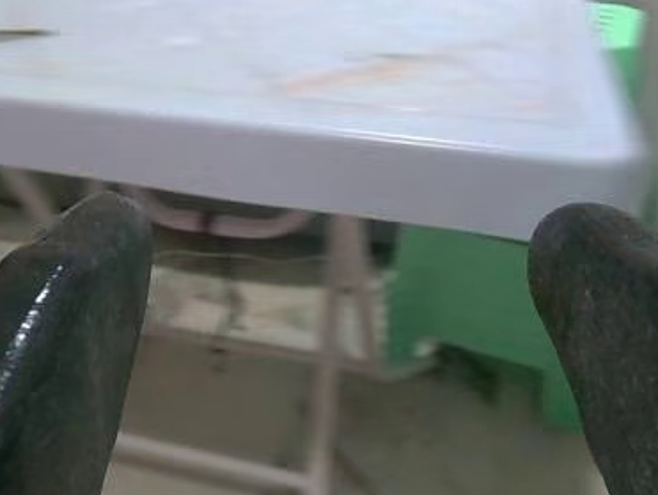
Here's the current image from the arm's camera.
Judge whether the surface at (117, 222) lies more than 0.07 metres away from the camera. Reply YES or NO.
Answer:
YES
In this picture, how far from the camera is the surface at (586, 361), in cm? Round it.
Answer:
9 centimetres
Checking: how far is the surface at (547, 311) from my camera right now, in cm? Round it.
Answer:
10 centimetres
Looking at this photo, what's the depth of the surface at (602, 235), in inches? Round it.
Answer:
4 inches
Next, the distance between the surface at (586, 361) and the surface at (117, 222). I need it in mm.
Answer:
61 millimetres
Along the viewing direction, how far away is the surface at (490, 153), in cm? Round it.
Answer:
31 centimetres
